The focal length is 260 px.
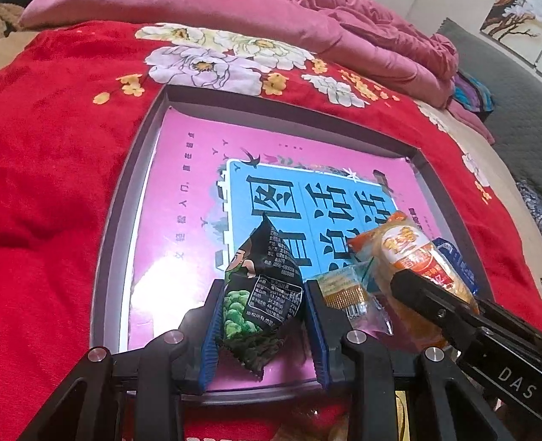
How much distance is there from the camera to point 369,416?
1.81 inches

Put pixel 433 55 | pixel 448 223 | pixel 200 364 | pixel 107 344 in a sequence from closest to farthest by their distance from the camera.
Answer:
pixel 200 364 < pixel 107 344 < pixel 448 223 < pixel 433 55

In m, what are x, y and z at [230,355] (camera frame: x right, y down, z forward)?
(-0.021, 0.069, 0.120)

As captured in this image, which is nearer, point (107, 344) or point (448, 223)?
point (107, 344)

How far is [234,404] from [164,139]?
0.608 ft

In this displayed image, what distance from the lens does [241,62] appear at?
29.5 cm

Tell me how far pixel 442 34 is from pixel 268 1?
1921mm

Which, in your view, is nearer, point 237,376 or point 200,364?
point 200,364

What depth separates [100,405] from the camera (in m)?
0.045

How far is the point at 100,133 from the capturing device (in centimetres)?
17.1

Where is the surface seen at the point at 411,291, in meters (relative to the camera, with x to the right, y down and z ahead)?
(0.079, 0.040, 0.129)

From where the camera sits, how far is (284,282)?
0.114 metres

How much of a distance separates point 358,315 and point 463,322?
57mm

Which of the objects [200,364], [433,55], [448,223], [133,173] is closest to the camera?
[200,364]

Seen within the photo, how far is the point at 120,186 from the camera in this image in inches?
4.92

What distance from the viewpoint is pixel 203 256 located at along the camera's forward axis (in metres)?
0.150

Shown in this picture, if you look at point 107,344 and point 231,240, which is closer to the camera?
point 107,344

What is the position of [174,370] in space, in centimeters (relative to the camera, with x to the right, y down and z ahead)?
(-2.9, 4.6, 6.7)

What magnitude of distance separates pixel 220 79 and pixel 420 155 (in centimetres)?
26.3

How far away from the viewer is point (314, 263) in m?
0.172

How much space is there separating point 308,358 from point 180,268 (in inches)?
3.45

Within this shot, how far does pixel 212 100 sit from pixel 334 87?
219mm

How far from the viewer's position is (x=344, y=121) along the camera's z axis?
10.14 inches
